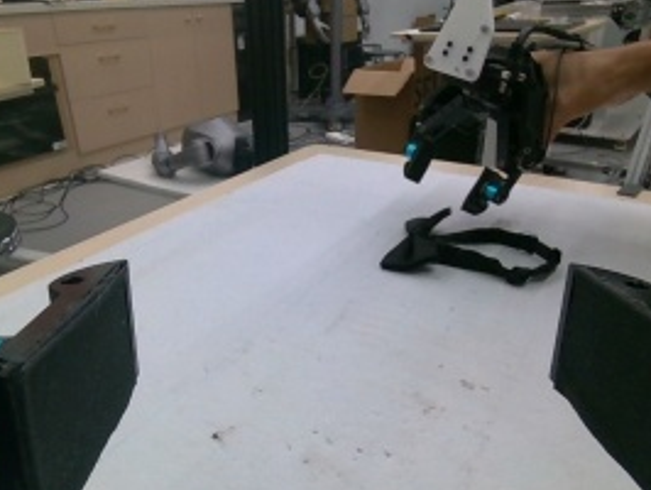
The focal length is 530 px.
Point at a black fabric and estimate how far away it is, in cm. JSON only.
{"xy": [427, 248], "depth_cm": 43.5}
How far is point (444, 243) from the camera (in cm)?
44.9
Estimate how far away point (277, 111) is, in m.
1.558
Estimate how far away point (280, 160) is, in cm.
80.3
